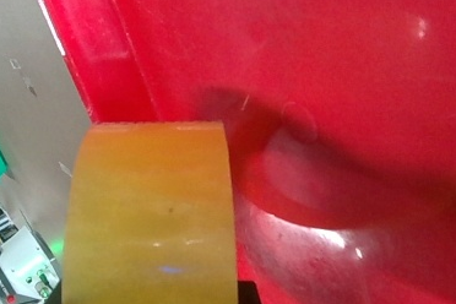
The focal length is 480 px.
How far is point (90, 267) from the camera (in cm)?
13.3
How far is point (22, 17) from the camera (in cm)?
38.9
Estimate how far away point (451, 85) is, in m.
0.117
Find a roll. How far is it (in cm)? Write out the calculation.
Pixel: (152, 255)
Endpoints: (62, 276), (235, 273)
Apparent size = √((235 − 62)² + (276 − 273)²) = 173 px
Physical size ≈ 4.9 cm
Depth = focal length × physical size / apparent size = 480 × 4.9 / 173 = 13.6 cm
